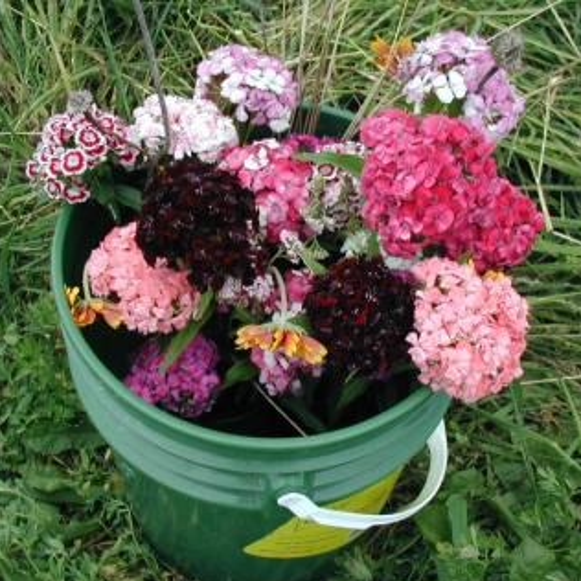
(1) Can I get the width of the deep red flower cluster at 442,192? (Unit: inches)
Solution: Approximately 3.9 in.
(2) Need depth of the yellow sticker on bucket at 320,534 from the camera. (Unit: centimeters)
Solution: Estimated at 120.3 cm.
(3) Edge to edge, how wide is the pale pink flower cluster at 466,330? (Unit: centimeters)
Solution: 8.2 cm or so.
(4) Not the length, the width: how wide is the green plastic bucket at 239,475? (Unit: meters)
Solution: It measures about 0.265 m.
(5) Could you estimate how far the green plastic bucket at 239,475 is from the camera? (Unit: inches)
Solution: Approximately 42.9 in.
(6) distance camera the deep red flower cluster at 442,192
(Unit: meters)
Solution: Around 1.035 m.
